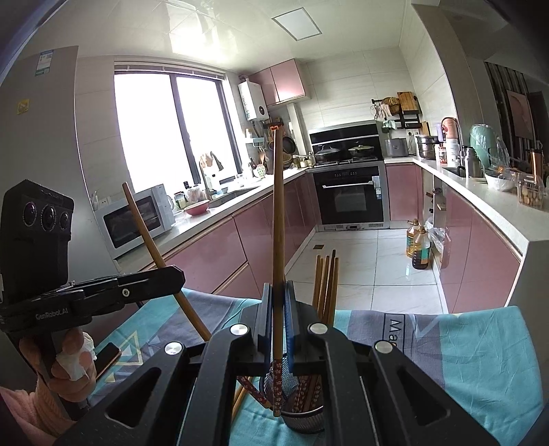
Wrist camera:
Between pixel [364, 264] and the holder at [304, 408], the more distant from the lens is pixel [364, 264].
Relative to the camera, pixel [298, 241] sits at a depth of 2.23 m.
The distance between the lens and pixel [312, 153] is 2.73 m.
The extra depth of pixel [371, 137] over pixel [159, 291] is 2.08 m.
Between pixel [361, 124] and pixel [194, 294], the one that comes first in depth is pixel [194, 294].
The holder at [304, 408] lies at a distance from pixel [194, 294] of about 0.45 m.
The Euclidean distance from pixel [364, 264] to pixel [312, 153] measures 1.72 m.
